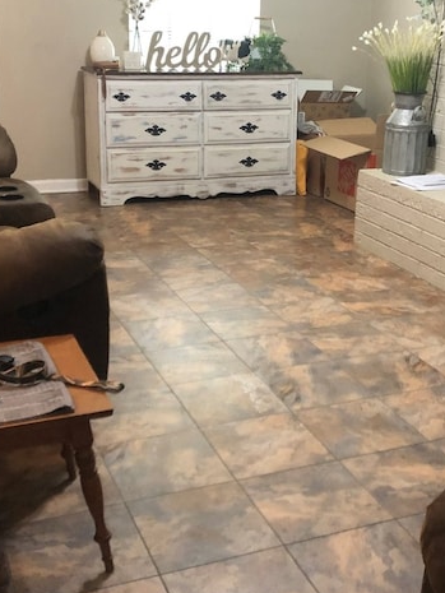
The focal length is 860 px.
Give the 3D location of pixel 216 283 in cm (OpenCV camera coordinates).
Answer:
(-3, -6, 383)

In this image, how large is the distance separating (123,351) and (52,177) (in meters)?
2.60

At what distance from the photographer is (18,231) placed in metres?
2.21

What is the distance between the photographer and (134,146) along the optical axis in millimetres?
5064

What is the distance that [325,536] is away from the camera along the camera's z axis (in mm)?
2089

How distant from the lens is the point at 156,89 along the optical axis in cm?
499

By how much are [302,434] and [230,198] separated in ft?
9.81

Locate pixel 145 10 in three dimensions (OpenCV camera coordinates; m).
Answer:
(-0.47, -1.77, 5.31)

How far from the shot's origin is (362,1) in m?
5.79

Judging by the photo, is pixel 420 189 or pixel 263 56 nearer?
pixel 420 189

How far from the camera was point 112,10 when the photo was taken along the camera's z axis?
522 cm

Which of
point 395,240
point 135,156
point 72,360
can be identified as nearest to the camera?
point 72,360

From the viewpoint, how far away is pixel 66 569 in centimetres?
197

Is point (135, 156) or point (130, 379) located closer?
point (130, 379)

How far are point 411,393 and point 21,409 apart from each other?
1.46 metres

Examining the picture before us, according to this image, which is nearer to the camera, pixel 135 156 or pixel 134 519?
pixel 134 519

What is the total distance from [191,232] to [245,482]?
2.46 meters

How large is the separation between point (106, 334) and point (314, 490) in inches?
27.5

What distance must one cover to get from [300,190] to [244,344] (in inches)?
99.3

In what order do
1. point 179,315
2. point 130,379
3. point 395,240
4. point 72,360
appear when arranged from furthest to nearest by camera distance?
point 395,240, point 179,315, point 130,379, point 72,360

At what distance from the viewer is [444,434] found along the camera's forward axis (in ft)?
8.43

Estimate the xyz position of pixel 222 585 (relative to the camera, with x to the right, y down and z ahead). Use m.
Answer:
(0.00, 0.63, 1.92)

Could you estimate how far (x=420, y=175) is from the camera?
4302 millimetres
